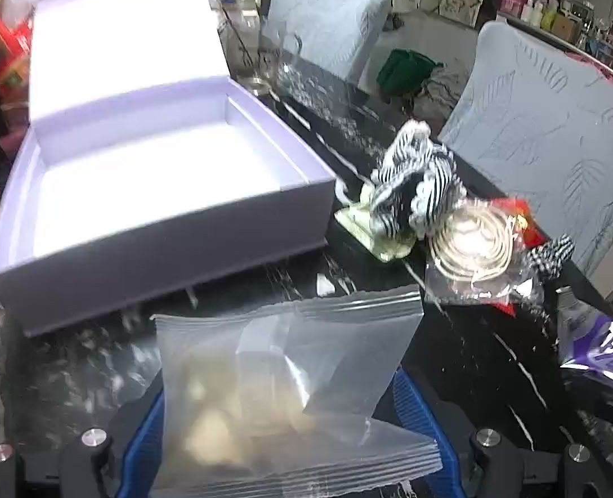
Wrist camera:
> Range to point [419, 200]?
231 mm
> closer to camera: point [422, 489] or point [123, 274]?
Point [422, 489]
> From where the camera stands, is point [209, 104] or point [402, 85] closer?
Point [209, 104]
